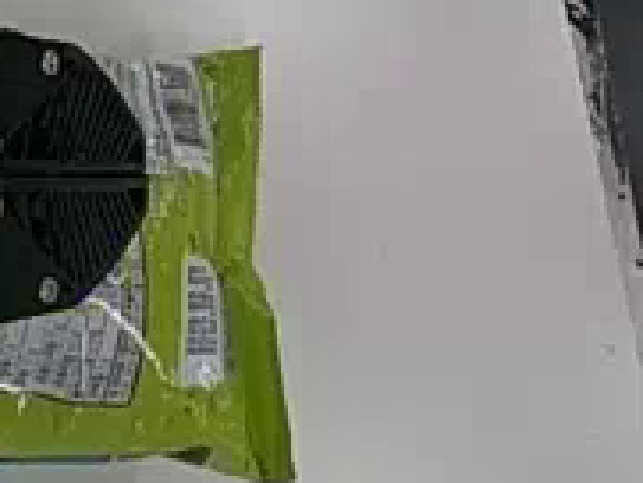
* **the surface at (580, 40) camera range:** 196.6 centimetres
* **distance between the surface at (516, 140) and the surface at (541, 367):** 13.9 centimetres
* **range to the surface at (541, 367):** 45.3 centimetres
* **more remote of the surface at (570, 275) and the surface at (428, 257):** the surface at (570, 275)
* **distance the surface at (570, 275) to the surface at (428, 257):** 12.8 centimetres
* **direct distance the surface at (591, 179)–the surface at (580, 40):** 161.0 centimetres
